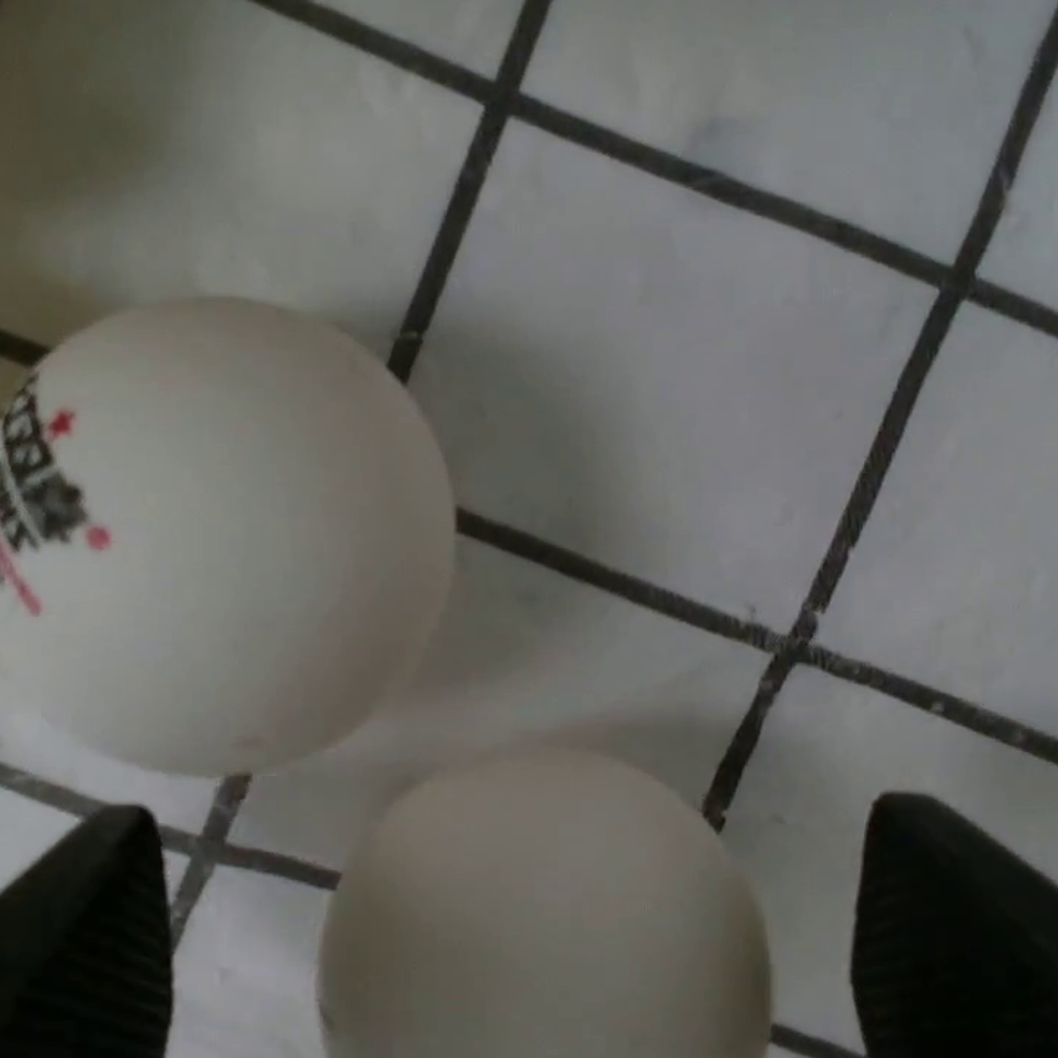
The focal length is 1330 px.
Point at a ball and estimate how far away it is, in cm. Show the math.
Location: (209, 519)
Endpoints: (209, 300), (209, 775)
Size in pixels = 775 - 300 = 475 px
Real size ≈ 3.7 cm
Distance = focal length × real size / size in pixels = 1330 × 3.7 / 475 = 10.4 cm
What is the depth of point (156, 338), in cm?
10.1
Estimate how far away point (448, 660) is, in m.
0.14
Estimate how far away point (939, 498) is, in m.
0.14
